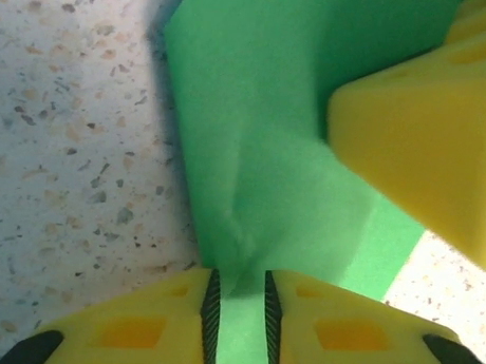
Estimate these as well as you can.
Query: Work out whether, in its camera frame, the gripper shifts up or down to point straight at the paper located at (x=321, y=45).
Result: up
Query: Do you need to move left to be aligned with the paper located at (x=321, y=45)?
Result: No.
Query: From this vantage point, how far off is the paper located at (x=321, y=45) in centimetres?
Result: 9.3
